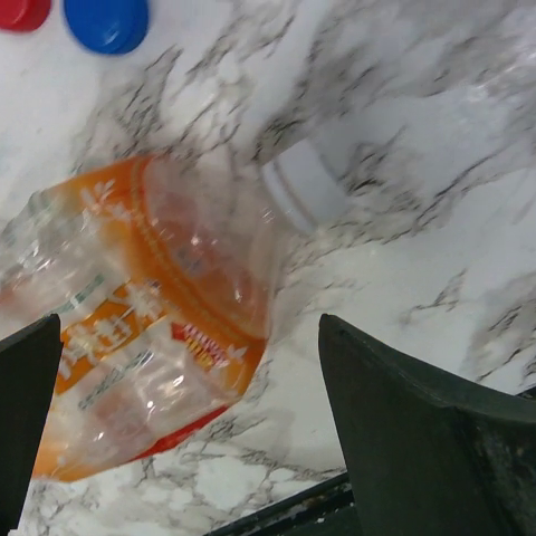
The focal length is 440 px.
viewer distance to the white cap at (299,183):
5.7 in
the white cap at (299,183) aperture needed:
0.8 in
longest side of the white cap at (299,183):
1.1 in
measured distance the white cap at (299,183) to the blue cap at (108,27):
3.5 in
